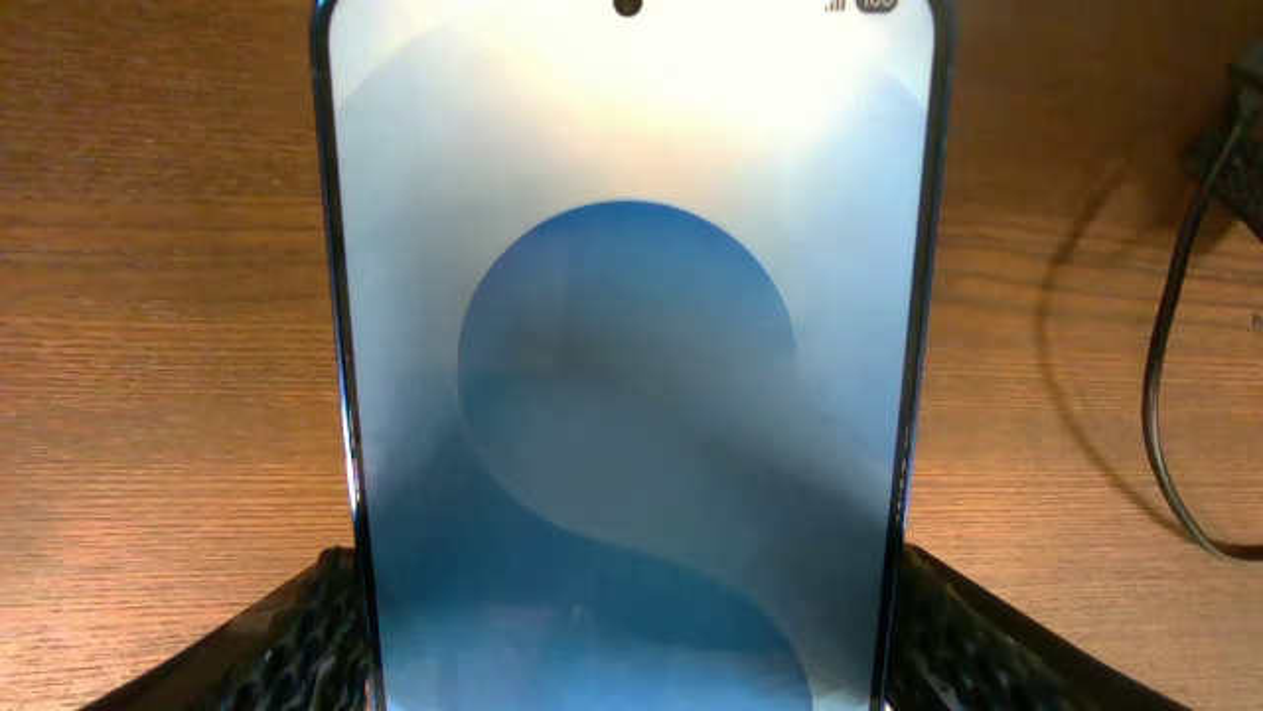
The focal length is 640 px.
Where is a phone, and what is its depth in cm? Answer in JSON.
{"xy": [634, 174], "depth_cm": 7.6}
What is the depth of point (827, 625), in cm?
8.8
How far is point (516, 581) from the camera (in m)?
0.084
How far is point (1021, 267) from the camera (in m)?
0.246
